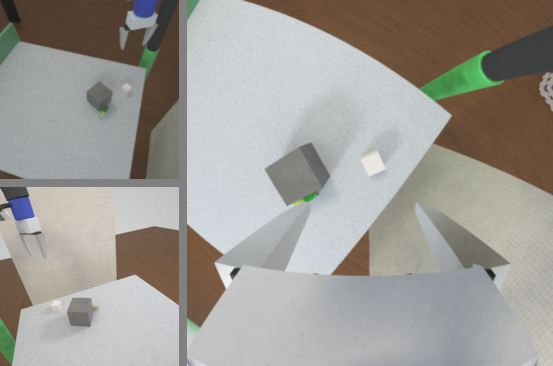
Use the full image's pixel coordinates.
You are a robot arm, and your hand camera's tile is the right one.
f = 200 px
Pick the farther one: the box located at x=298, y=173 or the battery located at x=307, y=199.
the battery
How far is the battery located at x=307, y=199 to the block located at x=373, y=162?
approximately 182 mm
Which one is deeper in the image, the spot at x=305, y=35 or the spot at x=379, y=273?
the spot at x=379, y=273
From where this photo was taken, how far away is the spot at x=473, y=34?
approximately 1106 mm
I'd like the distance from the camera to the block located at x=373, y=162.
approximately 432 mm
What's the depth to the spot at x=251, y=218?
approximately 513 mm
Is it the spot at x=531, y=138 or the spot at x=269, y=35 that's closer to the camera?
the spot at x=269, y=35
How far is the spot at x=498, y=123 from where the picture was taken?
approximately 1309 mm
